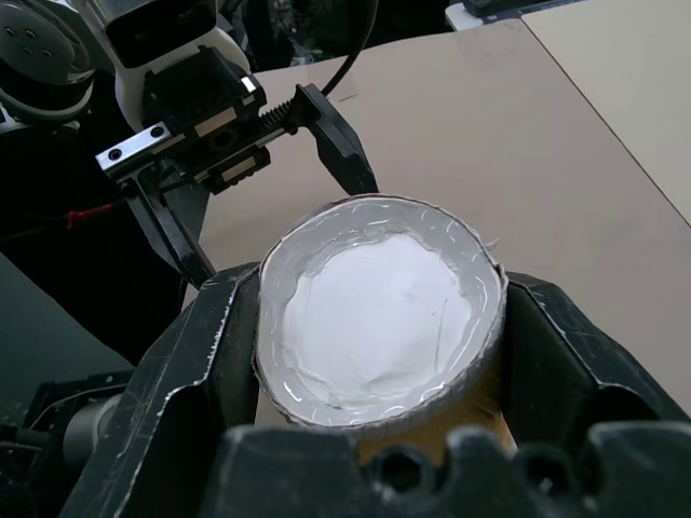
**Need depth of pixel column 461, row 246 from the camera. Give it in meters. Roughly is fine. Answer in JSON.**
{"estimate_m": 0.09}

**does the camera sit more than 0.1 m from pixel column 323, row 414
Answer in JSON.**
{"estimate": false}

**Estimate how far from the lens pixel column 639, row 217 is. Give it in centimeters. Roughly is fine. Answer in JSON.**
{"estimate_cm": 32}

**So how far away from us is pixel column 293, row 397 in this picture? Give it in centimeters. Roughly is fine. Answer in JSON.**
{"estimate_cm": 8}

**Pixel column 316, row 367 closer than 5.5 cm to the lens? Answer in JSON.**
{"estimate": false}

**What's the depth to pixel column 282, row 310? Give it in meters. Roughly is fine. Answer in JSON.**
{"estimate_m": 0.09}

